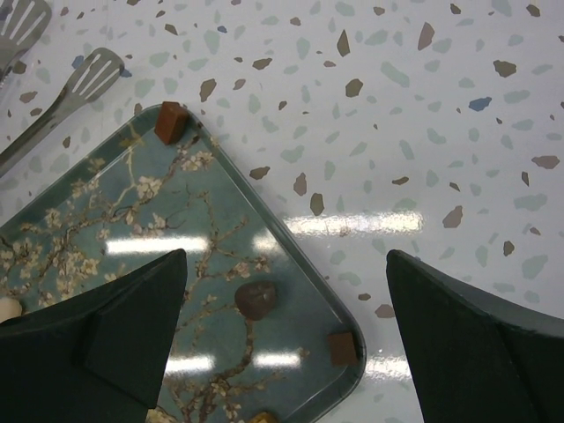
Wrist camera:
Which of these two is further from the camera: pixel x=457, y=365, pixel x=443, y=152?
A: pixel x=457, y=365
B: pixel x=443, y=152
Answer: B: pixel x=443, y=152
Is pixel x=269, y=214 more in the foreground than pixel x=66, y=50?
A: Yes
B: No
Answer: A: Yes
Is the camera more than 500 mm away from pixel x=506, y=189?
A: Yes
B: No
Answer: B: No
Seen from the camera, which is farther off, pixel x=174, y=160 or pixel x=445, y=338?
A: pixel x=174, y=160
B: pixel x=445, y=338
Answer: A: pixel x=174, y=160
